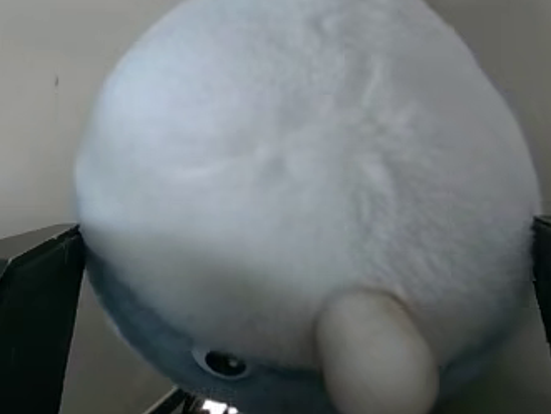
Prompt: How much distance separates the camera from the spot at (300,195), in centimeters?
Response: Roughly 8.2 cm

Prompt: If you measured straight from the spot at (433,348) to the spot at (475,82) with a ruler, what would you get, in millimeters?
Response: Roughly 38 mm

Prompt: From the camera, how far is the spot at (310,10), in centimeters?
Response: Roughly 9.0 cm

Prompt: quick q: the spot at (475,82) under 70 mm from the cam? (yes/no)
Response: No

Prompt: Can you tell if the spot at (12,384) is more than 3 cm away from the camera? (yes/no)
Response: Yes

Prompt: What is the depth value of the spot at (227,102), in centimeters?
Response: Roughly 8.5 cm

